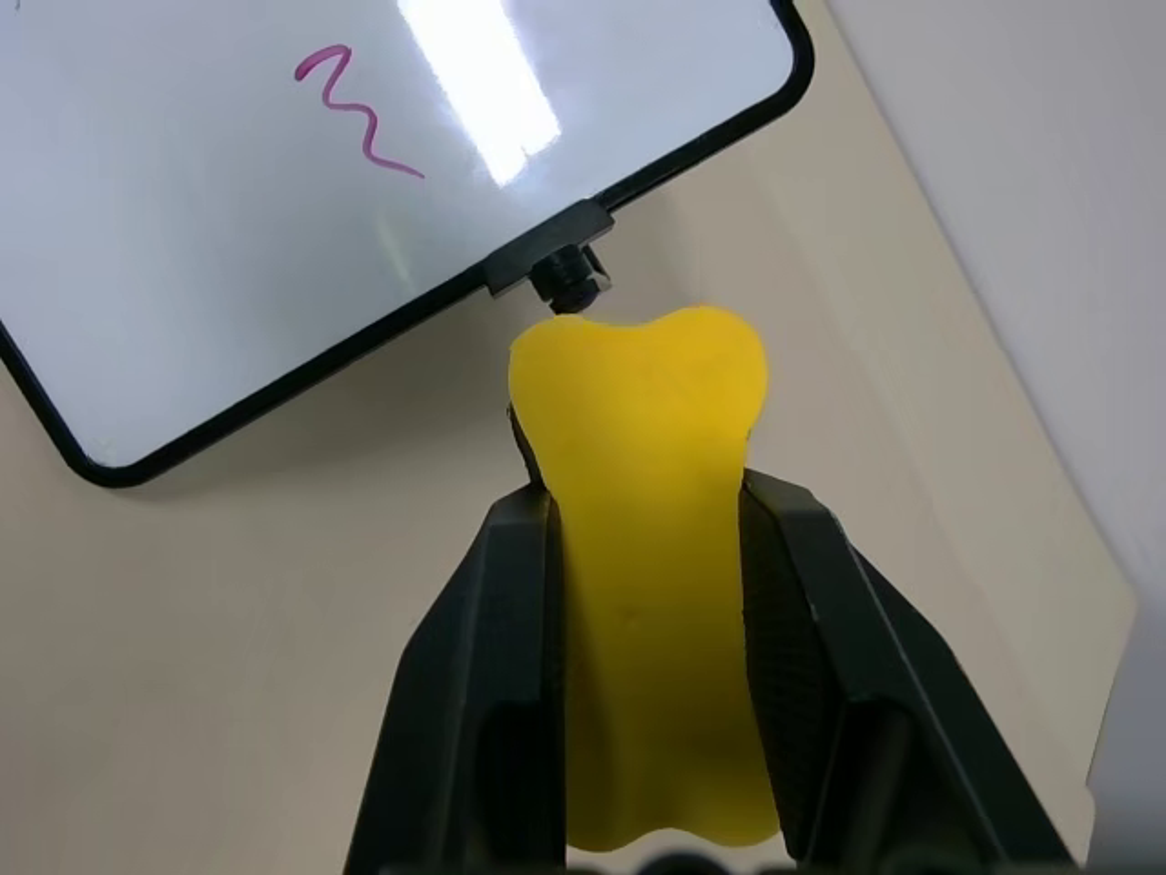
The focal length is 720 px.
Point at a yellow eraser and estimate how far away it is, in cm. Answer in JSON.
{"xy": [636, 509], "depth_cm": 8.9}
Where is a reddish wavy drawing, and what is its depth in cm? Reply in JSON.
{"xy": [372, 123], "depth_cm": 15.9}
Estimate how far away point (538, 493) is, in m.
0.091
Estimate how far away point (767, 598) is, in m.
0.078
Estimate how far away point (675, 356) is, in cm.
9.8
